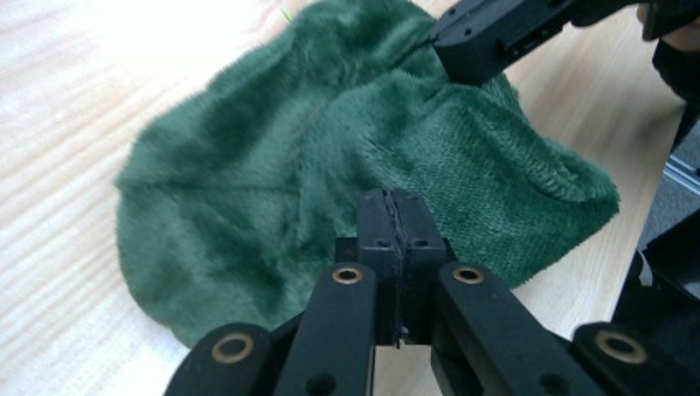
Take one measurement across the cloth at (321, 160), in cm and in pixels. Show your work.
True size ≈ 14.1 cm
Opposite edges: (122, 198), (527, 122)
Size in pixels = √((527 - 122)² + (198 - 122)²) = 412 px
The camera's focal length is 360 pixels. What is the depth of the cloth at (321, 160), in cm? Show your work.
Depth = focal length × true size / size in pixels = 360 × 14.1 / 412 = 12.3 cm
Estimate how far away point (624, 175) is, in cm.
21.3
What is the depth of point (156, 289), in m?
0.12
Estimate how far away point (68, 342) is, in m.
0.14
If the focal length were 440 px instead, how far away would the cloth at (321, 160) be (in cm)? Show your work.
Depth = focal length × true size / size in pixels = 440 × 14.1 / 412 = 15.1 cm
